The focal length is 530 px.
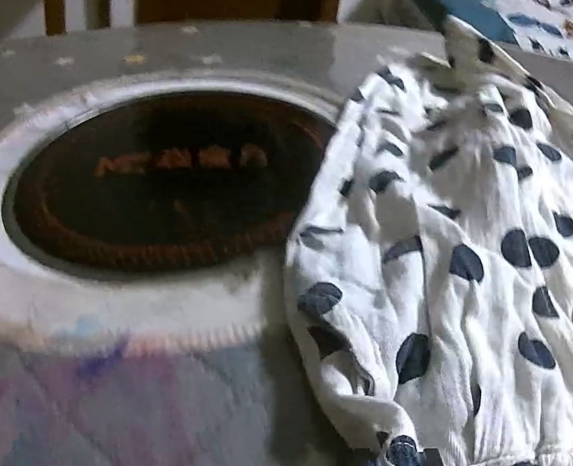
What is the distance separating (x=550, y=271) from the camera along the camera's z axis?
22.0 centimetres

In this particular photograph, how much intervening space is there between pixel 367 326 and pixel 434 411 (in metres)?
0.041

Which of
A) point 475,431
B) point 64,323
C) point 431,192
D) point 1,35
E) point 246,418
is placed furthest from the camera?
point 1,35

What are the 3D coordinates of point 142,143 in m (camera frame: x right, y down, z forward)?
(-0.102, -0.065, 0.356)

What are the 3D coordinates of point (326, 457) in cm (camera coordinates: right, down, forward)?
(1.2, 7.7, 17.1)

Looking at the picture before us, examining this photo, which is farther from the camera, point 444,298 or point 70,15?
point 70,15

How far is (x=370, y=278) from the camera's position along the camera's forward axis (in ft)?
0.704

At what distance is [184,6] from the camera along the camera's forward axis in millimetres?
2295

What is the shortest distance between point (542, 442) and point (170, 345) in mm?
151

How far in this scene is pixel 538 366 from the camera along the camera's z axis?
0.586ft

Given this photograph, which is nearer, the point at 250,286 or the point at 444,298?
the point at 444,298

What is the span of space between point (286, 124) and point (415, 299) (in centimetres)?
22.0

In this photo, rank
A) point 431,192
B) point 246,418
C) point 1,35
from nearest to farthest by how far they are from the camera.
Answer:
point 246,418 < point 431,192 < point 1,35

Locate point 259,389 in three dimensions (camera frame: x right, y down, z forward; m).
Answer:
(-0.011, 0.059, 0.196)

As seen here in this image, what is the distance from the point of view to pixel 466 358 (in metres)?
0.174

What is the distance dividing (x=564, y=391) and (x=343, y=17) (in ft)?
7.500

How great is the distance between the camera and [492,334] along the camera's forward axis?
18.7 cm

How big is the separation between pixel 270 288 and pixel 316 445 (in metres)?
0.086

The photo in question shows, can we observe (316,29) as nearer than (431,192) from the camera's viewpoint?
No

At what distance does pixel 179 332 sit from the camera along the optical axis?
0.218 m

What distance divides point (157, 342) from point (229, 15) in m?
2.422

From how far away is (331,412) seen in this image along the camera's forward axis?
6.78 inches

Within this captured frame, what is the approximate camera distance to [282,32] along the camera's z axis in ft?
1.894
